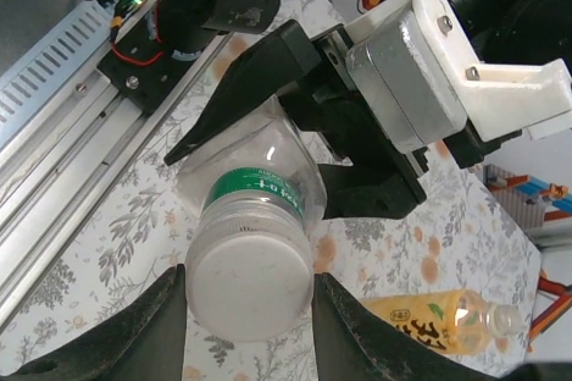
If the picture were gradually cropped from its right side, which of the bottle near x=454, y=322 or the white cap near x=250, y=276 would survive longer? the white cap
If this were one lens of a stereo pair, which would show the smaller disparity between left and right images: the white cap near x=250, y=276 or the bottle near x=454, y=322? the bottle
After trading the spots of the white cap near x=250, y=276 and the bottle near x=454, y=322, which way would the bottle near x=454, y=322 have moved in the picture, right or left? left
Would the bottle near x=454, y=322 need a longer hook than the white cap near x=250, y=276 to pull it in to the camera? yes
